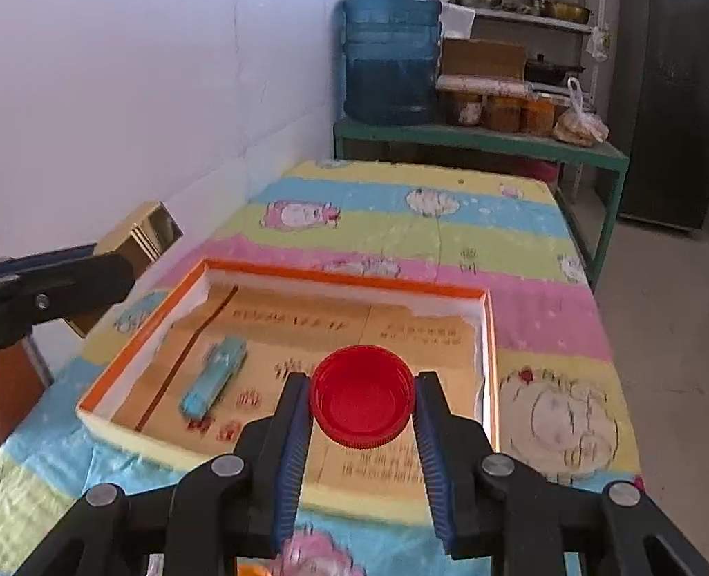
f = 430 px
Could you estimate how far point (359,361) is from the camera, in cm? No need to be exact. about 12 cm
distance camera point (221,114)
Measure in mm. about 563 mm
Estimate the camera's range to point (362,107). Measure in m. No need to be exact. about 1.11 m
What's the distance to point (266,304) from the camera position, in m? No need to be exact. about 0.43 m
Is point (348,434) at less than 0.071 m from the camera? nope
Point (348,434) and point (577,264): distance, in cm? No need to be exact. about 49 cm
